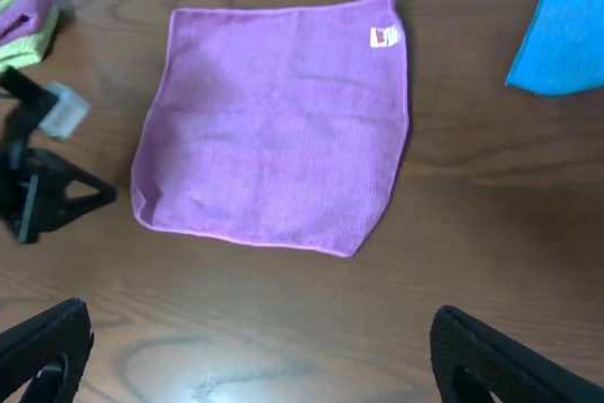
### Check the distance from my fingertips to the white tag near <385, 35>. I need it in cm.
The white tag near <385, 35> is 39 centimetres away.

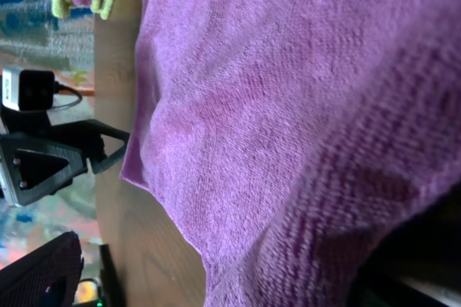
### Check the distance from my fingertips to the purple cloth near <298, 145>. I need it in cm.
The purple cloth near <298, 145> is 5 centimetres away.

